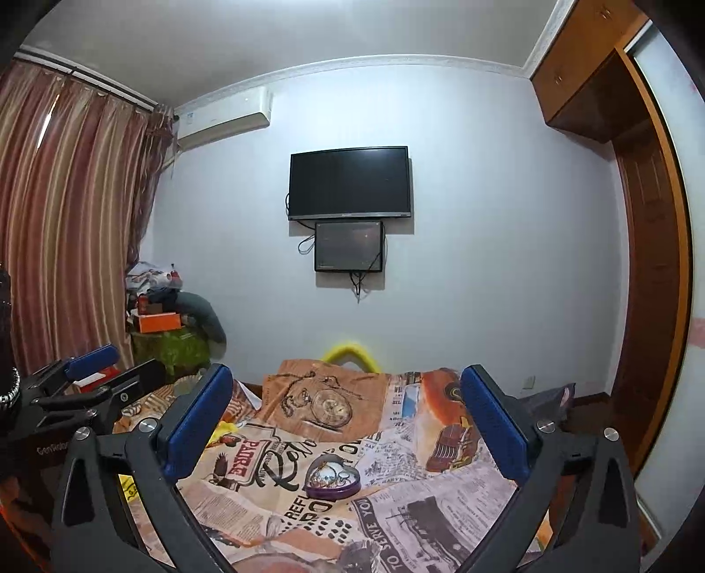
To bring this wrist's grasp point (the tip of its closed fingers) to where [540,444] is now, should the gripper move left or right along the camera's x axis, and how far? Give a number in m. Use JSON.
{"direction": "right", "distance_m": 0.055}

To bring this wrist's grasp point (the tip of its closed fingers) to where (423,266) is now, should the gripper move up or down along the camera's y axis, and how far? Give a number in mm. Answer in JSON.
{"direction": "up", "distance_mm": 180}

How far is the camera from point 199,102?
1.669 m

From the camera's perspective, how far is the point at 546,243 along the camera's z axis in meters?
1.343

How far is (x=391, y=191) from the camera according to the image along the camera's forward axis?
4.754 feet

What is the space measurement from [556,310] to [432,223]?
1.009 metres

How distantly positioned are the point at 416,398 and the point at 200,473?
2.282 feet

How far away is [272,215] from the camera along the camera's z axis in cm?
167.3

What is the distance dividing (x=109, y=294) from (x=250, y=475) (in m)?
1.715

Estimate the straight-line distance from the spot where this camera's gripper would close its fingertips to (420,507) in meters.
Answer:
0.394

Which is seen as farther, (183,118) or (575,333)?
(183,118)

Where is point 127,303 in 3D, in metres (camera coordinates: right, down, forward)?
(-1.501, 0.086, 1.449)

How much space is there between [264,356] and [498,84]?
2.574m

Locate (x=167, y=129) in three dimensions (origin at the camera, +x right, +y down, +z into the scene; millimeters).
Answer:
(-1518, -1395, 1674)

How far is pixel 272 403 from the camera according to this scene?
2.430ft

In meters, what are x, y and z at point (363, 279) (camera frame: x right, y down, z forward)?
(0.118, -0.069, 1.591)

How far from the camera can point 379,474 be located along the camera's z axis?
1.437 feet

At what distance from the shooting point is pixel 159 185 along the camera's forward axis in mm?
1865

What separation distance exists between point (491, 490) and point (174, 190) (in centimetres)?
254.5

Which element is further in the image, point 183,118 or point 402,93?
point 183,118

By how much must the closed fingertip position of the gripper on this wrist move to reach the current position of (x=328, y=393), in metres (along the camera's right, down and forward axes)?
(-0.050, 0.281, 0.680)

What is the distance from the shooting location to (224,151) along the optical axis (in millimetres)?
1716

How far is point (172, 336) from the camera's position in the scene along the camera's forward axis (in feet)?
4.730

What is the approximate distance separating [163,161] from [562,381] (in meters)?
3.599

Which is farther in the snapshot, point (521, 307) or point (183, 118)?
point (183, 118)
